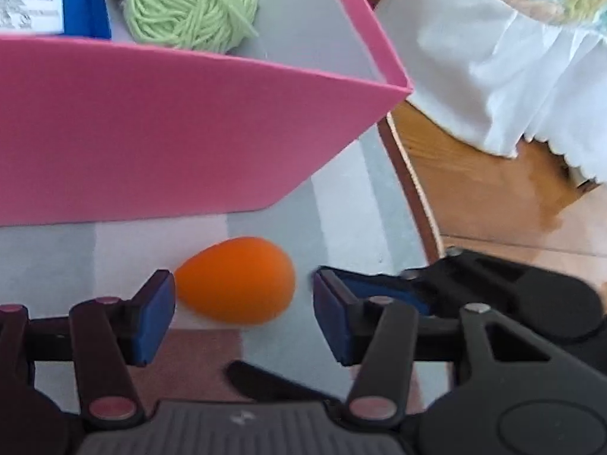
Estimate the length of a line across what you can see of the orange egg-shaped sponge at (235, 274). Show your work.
True span: about 3.8 cm
Edges: (235, 238), (235, 325)
Span in pixels = 325 - 238 = 87 px
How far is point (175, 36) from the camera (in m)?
0.213
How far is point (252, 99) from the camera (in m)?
0.135
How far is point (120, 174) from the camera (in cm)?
15.7
